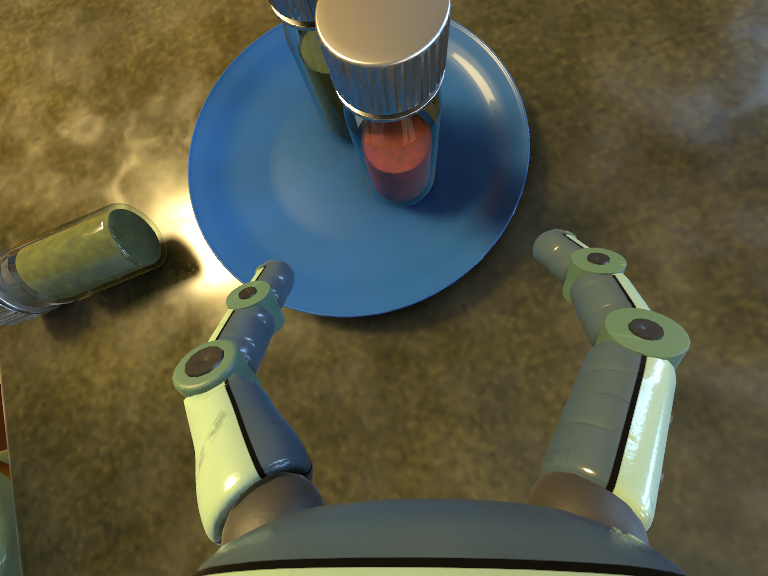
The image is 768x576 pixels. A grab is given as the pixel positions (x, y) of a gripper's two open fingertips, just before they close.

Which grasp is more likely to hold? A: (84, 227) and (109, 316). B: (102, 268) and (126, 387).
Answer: A

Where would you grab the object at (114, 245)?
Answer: [[104, 211], [126, 320]]

